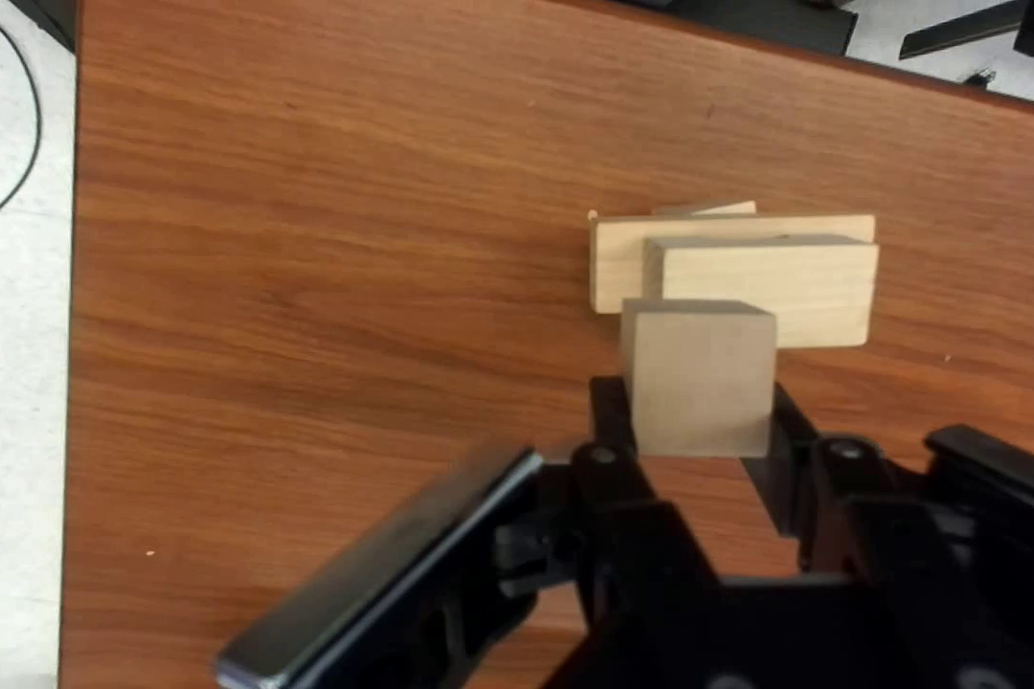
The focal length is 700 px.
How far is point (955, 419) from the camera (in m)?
0.318
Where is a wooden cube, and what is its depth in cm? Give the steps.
Pixel: (698, 343)
Edge pixels: (624, 377), (774, 377)
Span in pixels = 774 − 624 = 150 px
True span ≈ 3.3 cm
Depth = focal length × true span ÷ span in pixels = 700 × 3.3 ÷ 150 = 15.4 cm
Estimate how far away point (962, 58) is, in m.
1.090
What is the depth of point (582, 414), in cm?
29.8
